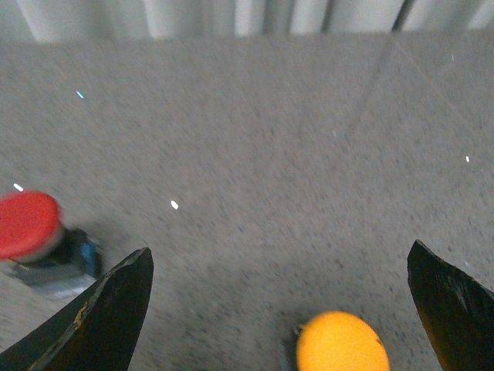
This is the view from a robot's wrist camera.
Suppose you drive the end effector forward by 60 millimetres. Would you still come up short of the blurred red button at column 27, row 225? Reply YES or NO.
NO

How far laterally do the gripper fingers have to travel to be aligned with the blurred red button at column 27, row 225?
left 11.4 centimetres

